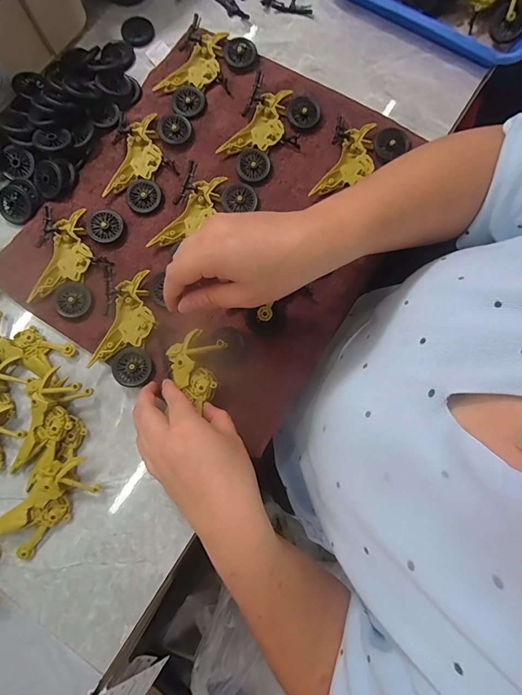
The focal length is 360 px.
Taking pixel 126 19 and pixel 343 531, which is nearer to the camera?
pixel 343 531

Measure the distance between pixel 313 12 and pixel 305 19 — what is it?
0.013m

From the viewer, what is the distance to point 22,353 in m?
0.354

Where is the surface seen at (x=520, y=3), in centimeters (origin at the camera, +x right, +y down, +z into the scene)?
(29.0, -38.5, 40.1)

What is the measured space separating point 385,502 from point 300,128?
1.250 feet

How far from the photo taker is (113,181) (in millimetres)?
383

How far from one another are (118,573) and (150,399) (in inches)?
6.45

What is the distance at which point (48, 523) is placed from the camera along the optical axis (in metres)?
0.324

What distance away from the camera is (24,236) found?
1.235 feet

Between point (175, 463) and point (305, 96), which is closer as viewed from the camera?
point (175, 463)

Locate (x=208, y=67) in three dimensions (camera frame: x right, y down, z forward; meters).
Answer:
(-0.060, -0.320, 0.410)

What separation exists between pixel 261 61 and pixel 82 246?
11.81 inches

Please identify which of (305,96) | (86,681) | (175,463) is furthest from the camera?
(305,96)

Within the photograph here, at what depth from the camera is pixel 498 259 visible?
25.0 cm

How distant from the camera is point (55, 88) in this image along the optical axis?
380mm

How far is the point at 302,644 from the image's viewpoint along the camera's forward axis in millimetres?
261

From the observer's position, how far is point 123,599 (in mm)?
319

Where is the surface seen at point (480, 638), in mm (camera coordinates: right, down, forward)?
(100, 133, 164)

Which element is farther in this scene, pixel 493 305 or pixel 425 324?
pixel 425 324

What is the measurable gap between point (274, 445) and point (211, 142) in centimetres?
37.0

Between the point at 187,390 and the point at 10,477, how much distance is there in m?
0.192

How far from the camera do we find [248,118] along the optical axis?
1.298 feet

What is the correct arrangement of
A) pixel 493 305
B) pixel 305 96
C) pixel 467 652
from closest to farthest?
pixel 467 652 → pixel 493 305 → pixel 305 96
